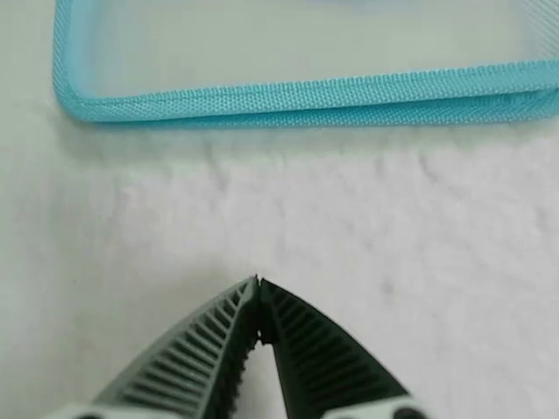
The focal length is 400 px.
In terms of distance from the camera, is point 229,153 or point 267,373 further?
point 229,153

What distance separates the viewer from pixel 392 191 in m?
0.153

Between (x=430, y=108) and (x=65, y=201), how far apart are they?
0.158m

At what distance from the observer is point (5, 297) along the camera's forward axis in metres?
0.168

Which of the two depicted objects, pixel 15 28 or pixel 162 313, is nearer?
pixel 162 313

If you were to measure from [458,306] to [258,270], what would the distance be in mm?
72

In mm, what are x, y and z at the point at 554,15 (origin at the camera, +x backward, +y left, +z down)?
(-159, -110, -78)

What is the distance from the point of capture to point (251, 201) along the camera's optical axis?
16.1cm

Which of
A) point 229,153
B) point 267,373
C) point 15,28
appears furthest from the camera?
point 15,28

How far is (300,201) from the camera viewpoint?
158mm

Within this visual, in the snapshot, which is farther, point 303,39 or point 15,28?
point 15,28

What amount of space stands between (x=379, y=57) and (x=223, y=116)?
0.070 meters

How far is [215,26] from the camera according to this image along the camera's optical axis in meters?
0.185

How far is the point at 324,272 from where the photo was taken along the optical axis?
149 millimetres

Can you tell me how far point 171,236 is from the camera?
0.534 ft

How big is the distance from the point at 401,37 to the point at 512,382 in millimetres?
136

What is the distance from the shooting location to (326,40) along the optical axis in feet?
0.569

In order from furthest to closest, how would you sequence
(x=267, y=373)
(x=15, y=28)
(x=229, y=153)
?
(x=15, y=28) > (x=229, y=153) > (x=267, y=373)

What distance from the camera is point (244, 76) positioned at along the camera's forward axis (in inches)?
6.92

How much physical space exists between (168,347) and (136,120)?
11.1 cm

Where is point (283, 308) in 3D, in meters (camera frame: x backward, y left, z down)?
(-0.111, -0.001, 0.028)

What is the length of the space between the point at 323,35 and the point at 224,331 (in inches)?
5.25

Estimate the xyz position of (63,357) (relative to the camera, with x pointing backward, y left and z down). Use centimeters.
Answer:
(-15.7, 8.4, 5.8)
